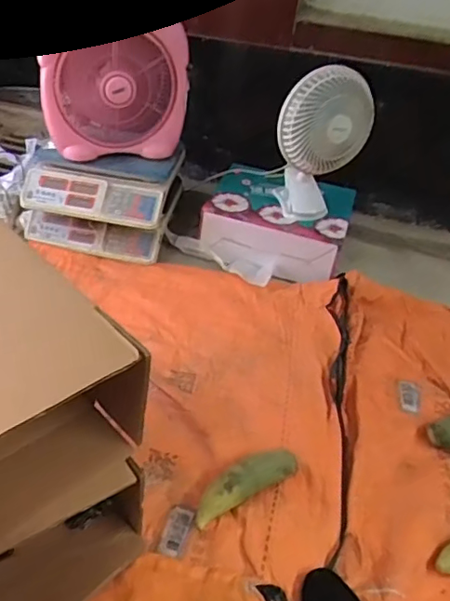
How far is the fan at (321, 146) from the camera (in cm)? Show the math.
Opposite edges: (362, 75), (284, 216)
True span ≈ 34.6 cm
Span in the image = √((362 - 284)² + (216 - 75)²) = 161 px
Focal length ≈ 560 px
Depth = focal length · true span / span in the image = 560 · 34.6 / 161 = 120.3 cm
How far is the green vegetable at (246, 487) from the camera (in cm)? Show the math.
Opposite edges: (195, 515), (296, 456)
True span ≈ 18.1 cm
Span in the image = √((296 - 195)² + (515 - 456)²) = 117 px
Depth = focal length · true span / span in the image = 560 · 18.1 / 117 = 86.6 cm
